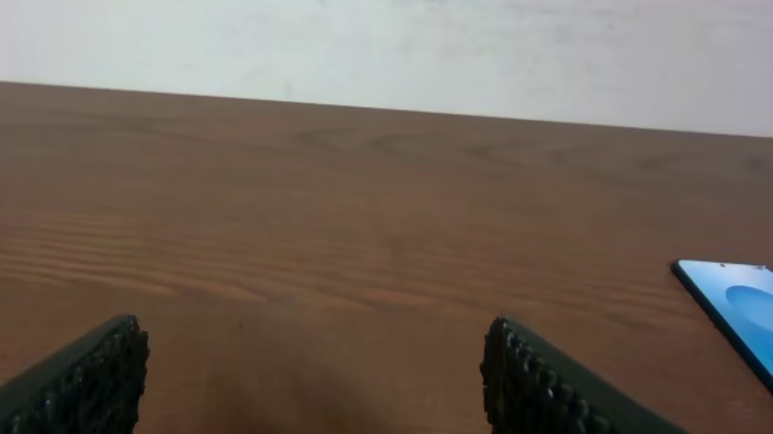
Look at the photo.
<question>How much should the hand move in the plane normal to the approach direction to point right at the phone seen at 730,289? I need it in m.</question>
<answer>Right by 0.309 metres, down by 0.155 metres</answer>
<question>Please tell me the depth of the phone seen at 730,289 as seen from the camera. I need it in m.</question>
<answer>~0.345 metres</answer>
